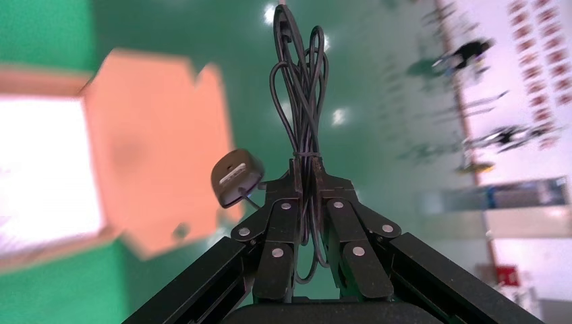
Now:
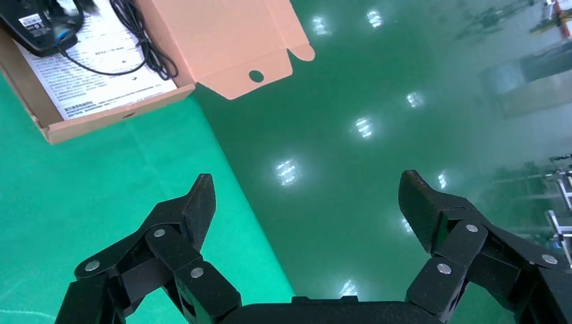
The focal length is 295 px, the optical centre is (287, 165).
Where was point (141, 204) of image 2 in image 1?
out of view
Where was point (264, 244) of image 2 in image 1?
out of view
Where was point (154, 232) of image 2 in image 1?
on the gripper
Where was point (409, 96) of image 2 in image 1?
hidden
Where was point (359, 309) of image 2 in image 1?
on the gripper
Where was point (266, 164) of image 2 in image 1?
hidden
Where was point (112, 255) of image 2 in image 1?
on the gripper
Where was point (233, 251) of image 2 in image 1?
out of view
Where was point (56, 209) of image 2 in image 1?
out of view
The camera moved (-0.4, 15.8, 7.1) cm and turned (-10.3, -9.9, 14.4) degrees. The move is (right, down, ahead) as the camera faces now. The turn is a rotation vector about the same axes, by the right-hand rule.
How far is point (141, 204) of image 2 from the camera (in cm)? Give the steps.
Match in image 1: out of view, so can't triangulate
Depth ≈ 38.3 cm
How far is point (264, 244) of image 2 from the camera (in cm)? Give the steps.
Match in image 1: out of view, so can't triangulate
Depth ≈ 47.6 cm
